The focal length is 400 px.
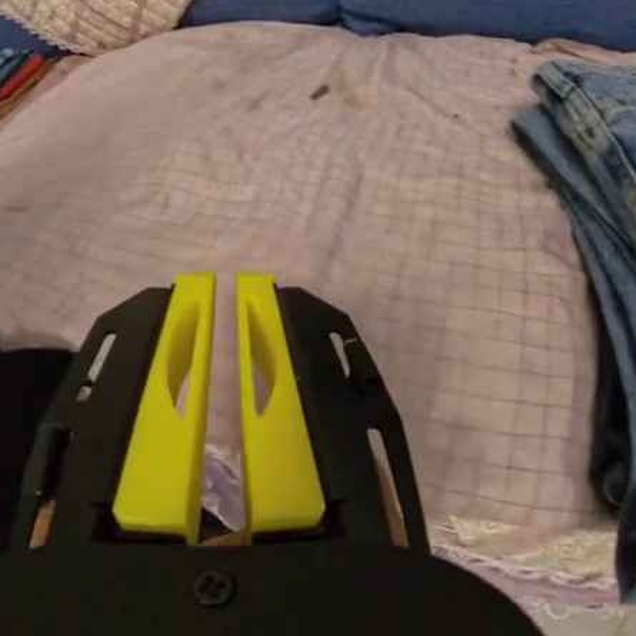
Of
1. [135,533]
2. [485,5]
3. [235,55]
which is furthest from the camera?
[235,55]

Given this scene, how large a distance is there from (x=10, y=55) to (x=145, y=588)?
4.726 feet

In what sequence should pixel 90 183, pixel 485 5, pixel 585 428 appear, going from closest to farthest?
pixel 585 428
pixel 90 183
pixel 485 5

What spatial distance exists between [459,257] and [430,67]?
455 millimetres

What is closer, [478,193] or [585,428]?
[585,428]

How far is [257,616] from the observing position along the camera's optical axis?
0.045 metres

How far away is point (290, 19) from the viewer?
0.788m

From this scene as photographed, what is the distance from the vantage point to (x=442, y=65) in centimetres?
63.8

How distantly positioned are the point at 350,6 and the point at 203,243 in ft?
2.353

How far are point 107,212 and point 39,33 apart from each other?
1077mm

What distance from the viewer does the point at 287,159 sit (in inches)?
18.69

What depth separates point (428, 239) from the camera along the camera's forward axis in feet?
1.313

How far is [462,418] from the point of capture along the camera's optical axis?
306 mm

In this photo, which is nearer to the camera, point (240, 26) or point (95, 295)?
point (95, 295)

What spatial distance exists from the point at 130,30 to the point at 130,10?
61mm

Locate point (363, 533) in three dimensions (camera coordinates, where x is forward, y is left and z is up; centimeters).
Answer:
(6.3, -0.9, -3.6)

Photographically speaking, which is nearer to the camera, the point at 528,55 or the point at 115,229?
the point at 115,229

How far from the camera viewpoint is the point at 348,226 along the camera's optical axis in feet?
1.358

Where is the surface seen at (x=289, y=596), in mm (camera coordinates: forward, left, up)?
(48, 2, -38)

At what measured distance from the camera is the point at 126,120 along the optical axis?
0.626 m

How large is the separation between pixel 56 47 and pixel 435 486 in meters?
1.466

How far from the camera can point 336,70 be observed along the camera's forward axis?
63.7 cm

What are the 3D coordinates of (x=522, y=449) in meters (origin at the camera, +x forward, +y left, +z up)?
(0.286, -0.158, -0.100)
